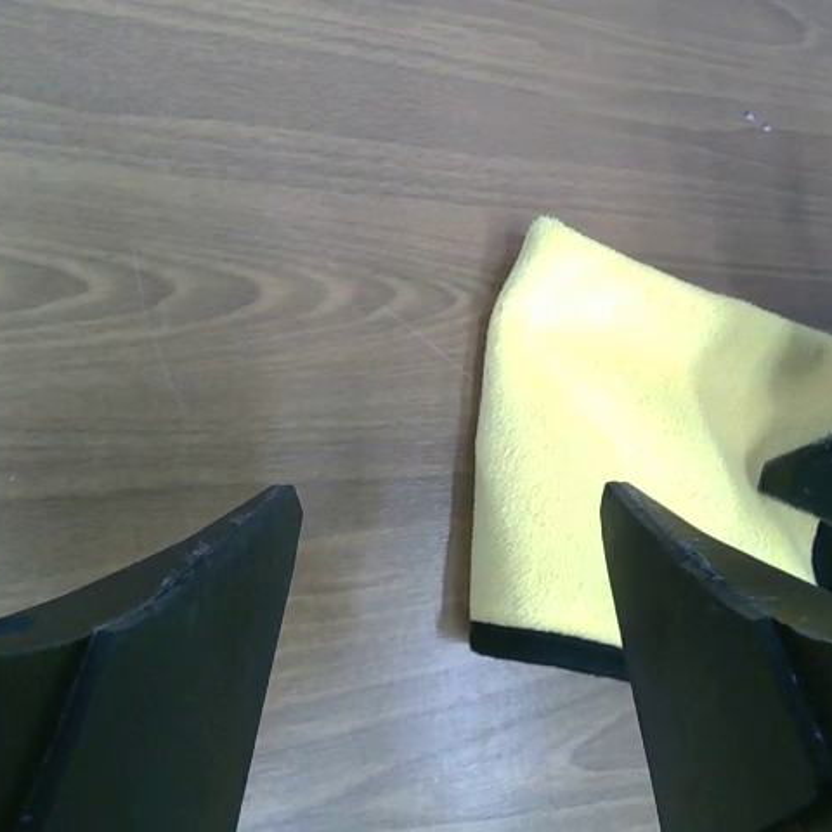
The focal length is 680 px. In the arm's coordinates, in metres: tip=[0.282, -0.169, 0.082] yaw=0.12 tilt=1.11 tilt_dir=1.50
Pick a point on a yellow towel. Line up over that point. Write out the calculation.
Yellow towel: pixel (628, 373)
Spot straight below the gripper: (367, 511)
Gap right in the picture: about 0.095 m
Gap up in the picture: about 0.051 m
Picture right, in the arm's axes = (cos(yaw), sin(yaw)) = (cos(0.12), sin(0.12)) = (0.993, 0.120)
Picture up, in the arm's axes = (-sin(yaw), cos(yaw)) = (-0.120, 0.993)
Move = gap right * picture right + gap up * picture up = 0.095 * (0.993, 0.120) + 0.051 * (-0.120, 0.993) = (0.088, 0.062) m
New position = tip + move = (0.282, -0.169) + (0.088, 0.062) = (0.370, -0.107) m
Length of the move = sqrt(0.088^2 + 0.062^2) = 0.108 m
Lined up before the move (within 0.02 m)? 0.108 >= 0.02, so no
